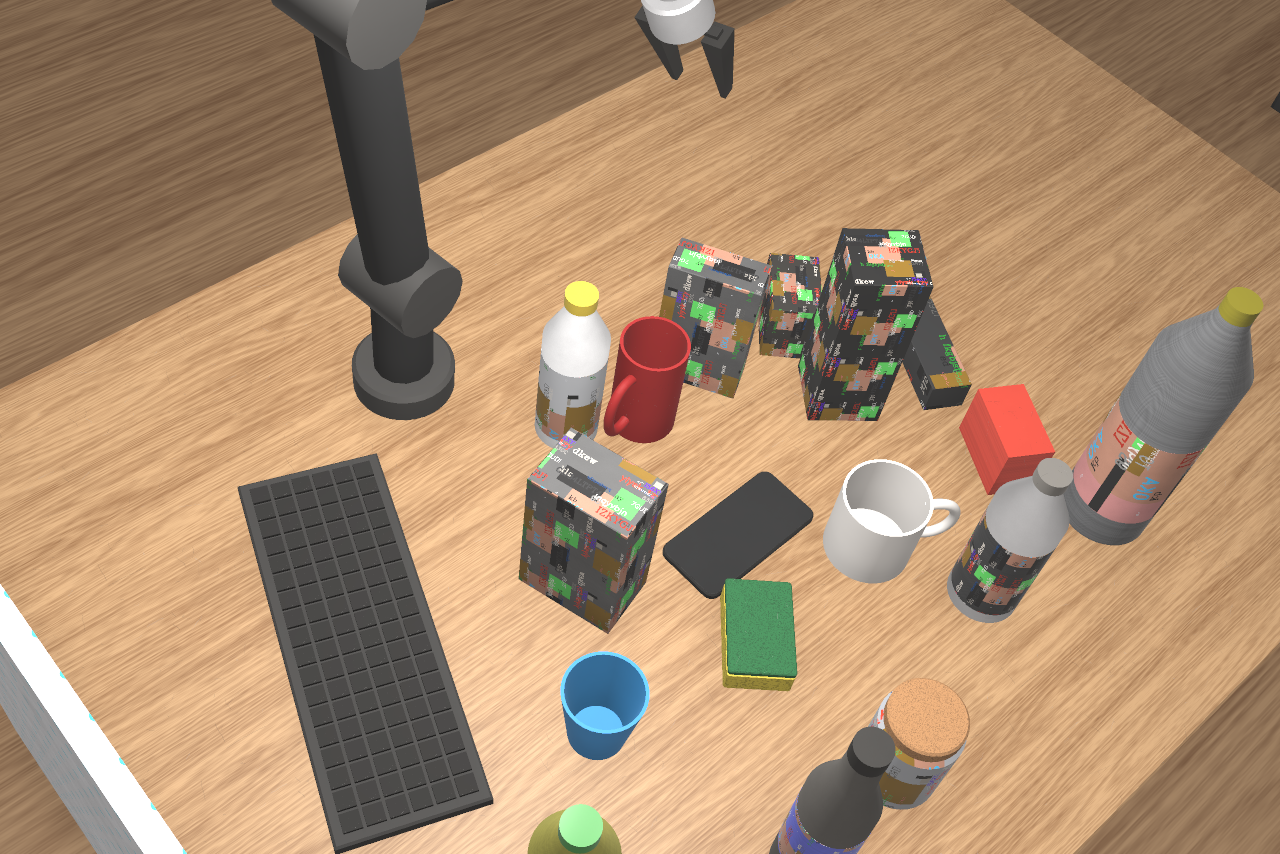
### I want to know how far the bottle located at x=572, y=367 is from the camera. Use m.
roughly 1.26 m

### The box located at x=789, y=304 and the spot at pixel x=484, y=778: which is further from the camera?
the box located at x=789, y=304

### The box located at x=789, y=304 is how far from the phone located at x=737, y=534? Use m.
roughly 0.25 m

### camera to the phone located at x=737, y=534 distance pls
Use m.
roughly 1.32 m

